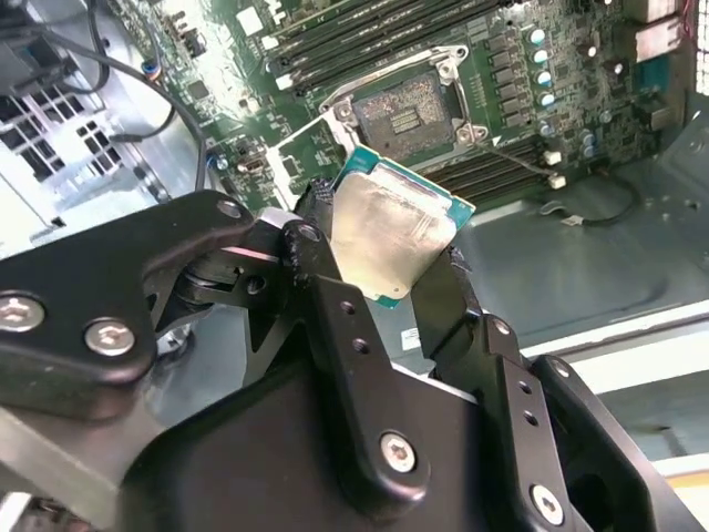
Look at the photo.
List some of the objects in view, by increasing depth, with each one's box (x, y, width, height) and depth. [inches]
black cable: [134, 8, 29, 62], 10.7 in
black cable: [58, 0, 53, 95], 10.8 in
green computer motherboard: [112, 0, 566, 209], 11.6 in
black cable: [541, 172, 102, 55], 12.4 in
black cable: [110, 105, 67, 38], 12.5 in

